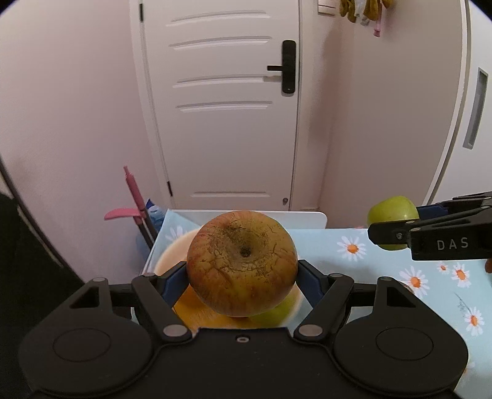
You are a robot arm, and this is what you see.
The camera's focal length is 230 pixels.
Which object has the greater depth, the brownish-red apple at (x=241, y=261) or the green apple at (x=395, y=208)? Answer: the green apple
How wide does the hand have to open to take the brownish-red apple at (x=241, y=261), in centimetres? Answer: 6.3 centimetres
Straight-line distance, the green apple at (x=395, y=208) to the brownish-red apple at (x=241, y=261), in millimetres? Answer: 137 millimetres
